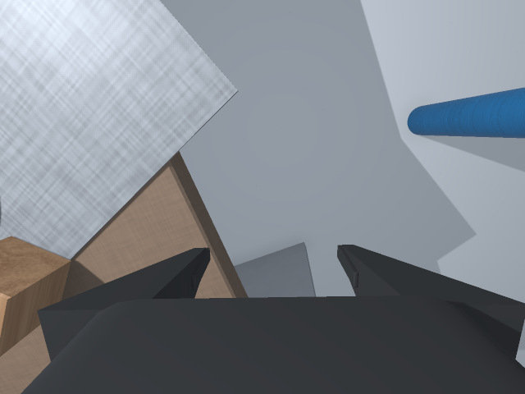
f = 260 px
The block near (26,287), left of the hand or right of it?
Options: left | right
left
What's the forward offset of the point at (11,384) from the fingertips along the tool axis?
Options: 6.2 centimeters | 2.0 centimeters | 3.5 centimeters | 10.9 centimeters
6.2 centimeters
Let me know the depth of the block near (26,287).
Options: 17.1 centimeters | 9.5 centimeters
17.1 centimeters
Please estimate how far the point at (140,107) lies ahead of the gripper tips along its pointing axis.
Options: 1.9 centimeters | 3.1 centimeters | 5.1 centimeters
5.1 centimeters
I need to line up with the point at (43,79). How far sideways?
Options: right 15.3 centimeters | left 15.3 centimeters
left 15.3 centimeters
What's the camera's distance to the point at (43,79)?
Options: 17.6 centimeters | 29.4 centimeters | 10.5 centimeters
17.6 centimeters
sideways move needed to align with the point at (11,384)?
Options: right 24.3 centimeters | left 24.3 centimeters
left 24.3 centimeters
